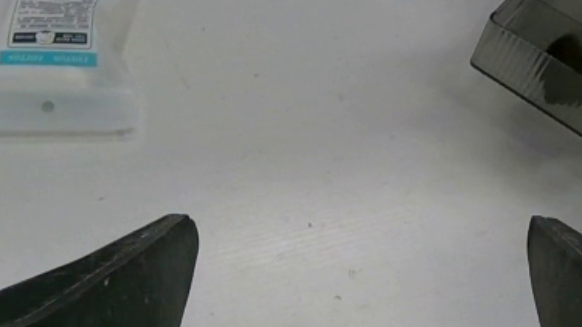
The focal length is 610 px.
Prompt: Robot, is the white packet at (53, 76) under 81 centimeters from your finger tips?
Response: yes

